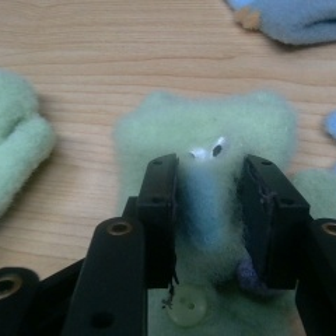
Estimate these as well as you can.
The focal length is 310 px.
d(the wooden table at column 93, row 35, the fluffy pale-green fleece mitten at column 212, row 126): 0.135 metres
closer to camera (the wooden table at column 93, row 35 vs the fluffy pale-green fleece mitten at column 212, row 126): the fluffy pale-green fleece mitten
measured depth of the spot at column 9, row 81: 0.137 metres
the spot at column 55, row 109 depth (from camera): 0.161 metres
